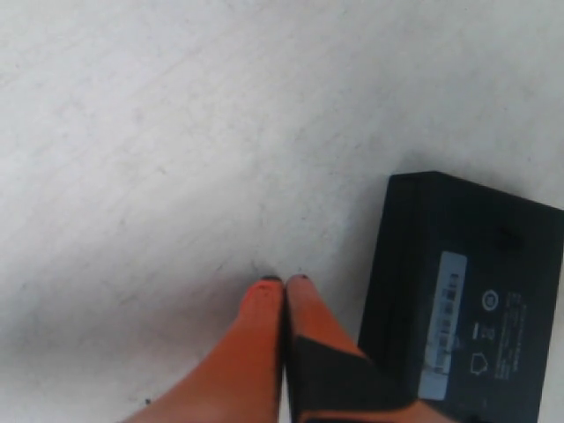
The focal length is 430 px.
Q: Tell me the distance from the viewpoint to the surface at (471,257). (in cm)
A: 12.2
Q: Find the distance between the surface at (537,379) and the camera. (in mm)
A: 129
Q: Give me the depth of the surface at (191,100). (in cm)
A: 12.2
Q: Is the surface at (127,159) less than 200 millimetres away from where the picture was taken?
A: yes
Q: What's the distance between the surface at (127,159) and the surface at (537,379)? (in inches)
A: 5.2
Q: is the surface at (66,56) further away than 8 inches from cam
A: no
